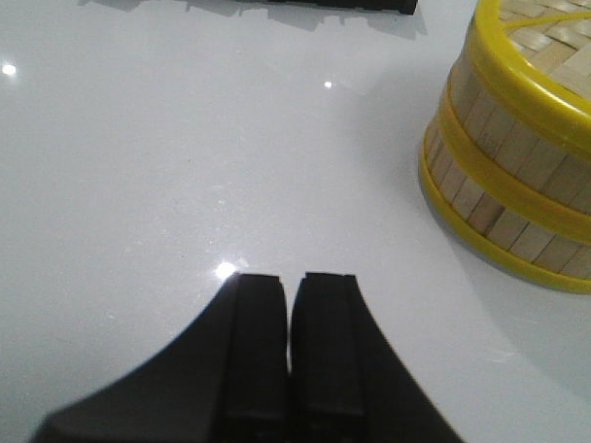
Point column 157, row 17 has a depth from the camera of 534 mm.
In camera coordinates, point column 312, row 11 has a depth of 575 mm.
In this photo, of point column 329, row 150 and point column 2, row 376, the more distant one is point column 329, row 150.
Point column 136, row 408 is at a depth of 69 mm.
